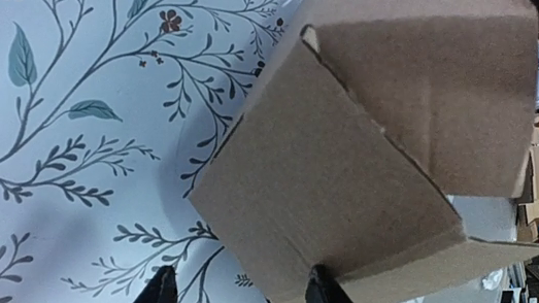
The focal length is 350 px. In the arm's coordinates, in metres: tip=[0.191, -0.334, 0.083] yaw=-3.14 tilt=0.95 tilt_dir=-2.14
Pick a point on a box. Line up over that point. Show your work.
Box: pixel (391, 102)
Going straight down, the gripper lands at: (139, 252)
Error right in the picture ≈ 0.001 m
Error up in the picture ≈ 0.043 m
Picture right, in the arm's axes = (cos(yaw), sin(yaw)) = (cos(-3.14), sin(-3.14)) = (-1.000, -0.002)
Picture up, in the arm's axes = (-sin(yaw), cos(yaw)) = (0.002, -1.000)
Move = error right × picture right + error up × picture up = 0.001 × (-1.000, -0.002) + 0.043 × (0.002, -1.000) = (-0.001, -0.043) m
Goal = tip + move = (0.191, -0.334) + (-0.001, -0.043) = (0.190, -0.377) m
Length of the move = √((-0.001)² + (-0.043)²) = 0.043 m
Lined up before moving (within 0.02 m)? 0.043 ≥ 0.02, so no
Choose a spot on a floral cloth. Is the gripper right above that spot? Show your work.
Floral cloth: pixel (106, 3)
Going straight down, the gripper lands at: (139, 252)
Error right in the picture ≈ -0.031 m
Error up in the picture ≈ 0.128 m
Picture right, in the arm's axes = (cos(yaw), sin(yaw)) = (cos(-3.14), sin(-3.14)) = (-1.000, -0.002)
Picture up, in the arm's axes = (-sin(yaw), cos(yaw)) = (0.002, -1.000)
Move = error right × picture right + error up × picture up = -0.031 × (-1.000, -0.002) + 0.128 × (0.002, -1.000) = (0.031, -0.128) m
Goal = tip + move = (0.191, -0.334) + (0.031, -0.128) = (0.222, -0.462) m
Length of the move = √(0.031² + (-0.128)²) = 0.132 m
Lined up (within 0.02 m)? 0.132 ≥ 0.02, so no
